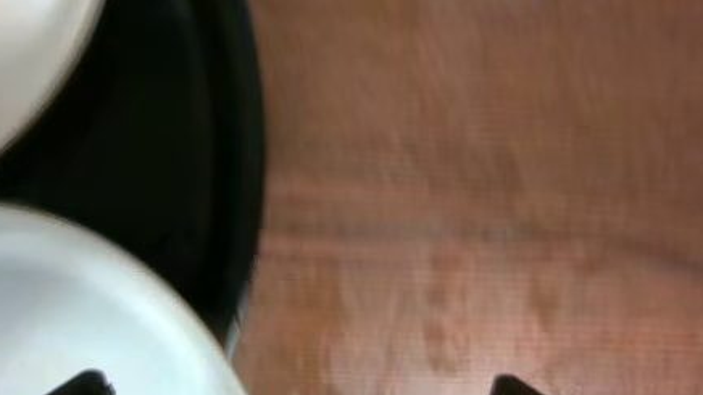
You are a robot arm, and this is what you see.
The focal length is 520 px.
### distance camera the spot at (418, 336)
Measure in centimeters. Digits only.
18.4

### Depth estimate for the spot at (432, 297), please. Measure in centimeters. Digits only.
18.5

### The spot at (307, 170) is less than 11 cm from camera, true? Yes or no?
No

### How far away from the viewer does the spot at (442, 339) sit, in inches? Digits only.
7.3

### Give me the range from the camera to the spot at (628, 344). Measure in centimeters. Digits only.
19.8

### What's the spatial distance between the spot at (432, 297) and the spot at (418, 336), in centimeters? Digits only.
1.4

